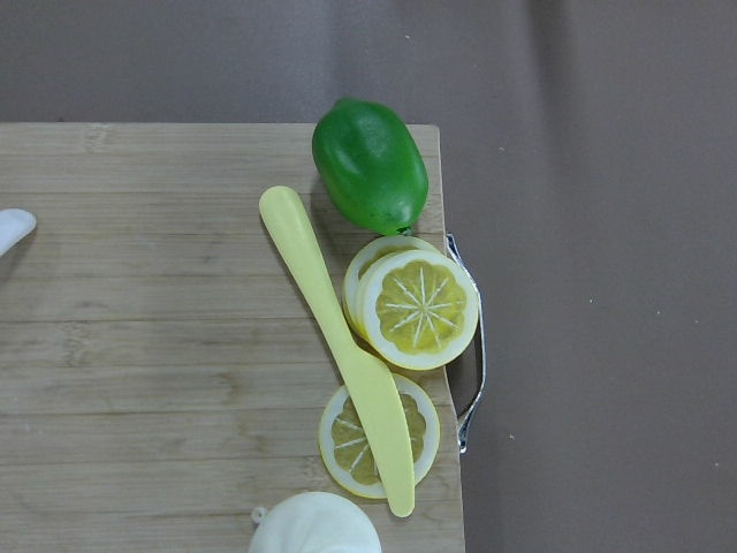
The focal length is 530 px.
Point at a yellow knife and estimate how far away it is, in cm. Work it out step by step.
Location: (366, 377)
Opposite edges: (278, 187), (414, 494)
Size in pixels = √((414 − 278)² + (494 − 187)²) = 336 px
Physical size ≈ 16.9 cm
Distance from the camera = focal length × physical size ÷ size in pixels = 530 × 16.9 ÷ 336 = 26.7 cm
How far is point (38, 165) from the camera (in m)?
0.283
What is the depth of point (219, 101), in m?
0.315
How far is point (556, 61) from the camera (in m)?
0.336
